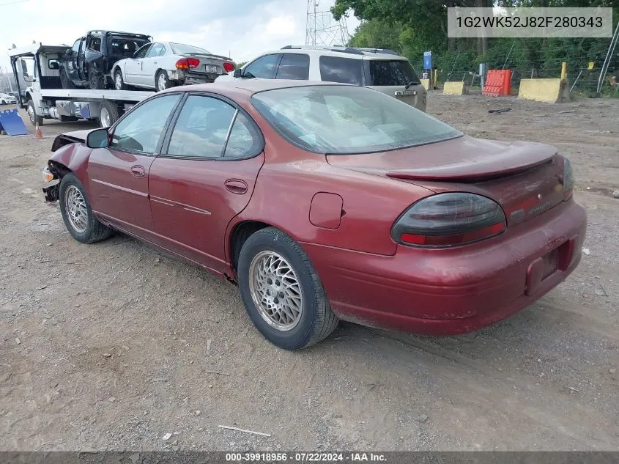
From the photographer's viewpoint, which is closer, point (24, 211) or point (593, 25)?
point (24, 211)

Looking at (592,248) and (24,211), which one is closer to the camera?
(592,248)

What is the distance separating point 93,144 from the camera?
453 centimetres

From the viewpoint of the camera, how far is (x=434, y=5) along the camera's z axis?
31594 millimetres

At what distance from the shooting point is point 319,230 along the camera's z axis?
269 centimetres

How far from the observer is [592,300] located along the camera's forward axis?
3676 mm

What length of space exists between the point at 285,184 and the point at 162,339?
1388mm

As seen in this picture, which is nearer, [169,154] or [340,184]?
[340,184]

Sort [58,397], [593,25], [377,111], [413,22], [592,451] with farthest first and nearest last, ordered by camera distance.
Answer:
[413,22] > [593,25] > [377,111] > [58,397] > [592,451]

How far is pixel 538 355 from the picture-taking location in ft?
9.95

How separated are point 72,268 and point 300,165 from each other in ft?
9.13

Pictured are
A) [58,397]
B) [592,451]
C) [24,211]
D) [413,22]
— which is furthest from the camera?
[413,22]

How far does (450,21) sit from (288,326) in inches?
1366

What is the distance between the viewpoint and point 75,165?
15.8 feet

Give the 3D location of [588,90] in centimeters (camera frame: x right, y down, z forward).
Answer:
(1130, -572, 2039)

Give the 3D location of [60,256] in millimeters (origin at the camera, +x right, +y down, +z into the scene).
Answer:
(-2403, 240, 4859)

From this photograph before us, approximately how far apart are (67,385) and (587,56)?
988 inches

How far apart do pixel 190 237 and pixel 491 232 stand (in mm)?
2082

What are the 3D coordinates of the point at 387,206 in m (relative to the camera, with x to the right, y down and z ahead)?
(0.38, -0.12, 2.45)

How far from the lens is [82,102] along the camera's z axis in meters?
14.2

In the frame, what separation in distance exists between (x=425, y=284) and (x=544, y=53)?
1077 inches

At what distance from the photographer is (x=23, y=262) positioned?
15.6 feet

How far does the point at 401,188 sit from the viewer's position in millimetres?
2451
